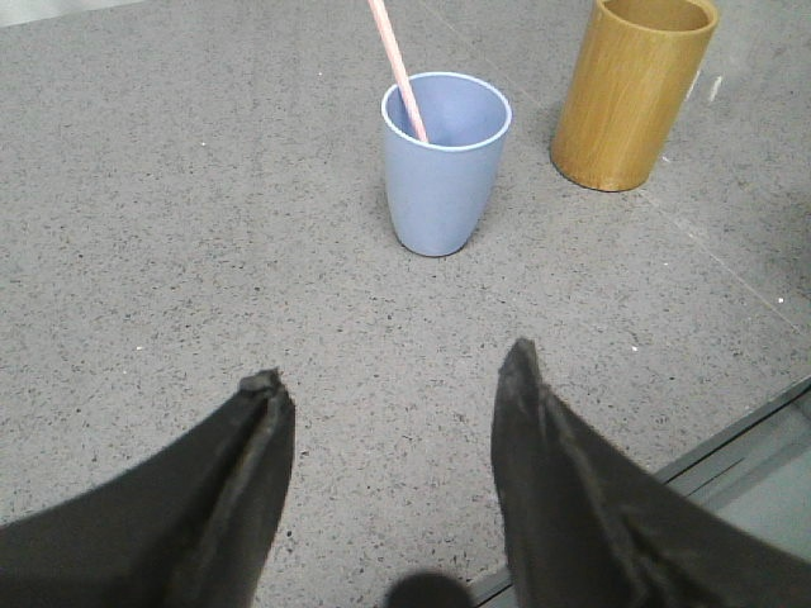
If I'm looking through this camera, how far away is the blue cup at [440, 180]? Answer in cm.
36.8 cm.
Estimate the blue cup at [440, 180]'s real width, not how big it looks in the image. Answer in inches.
2.7 in.
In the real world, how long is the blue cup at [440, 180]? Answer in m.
0.118 m.
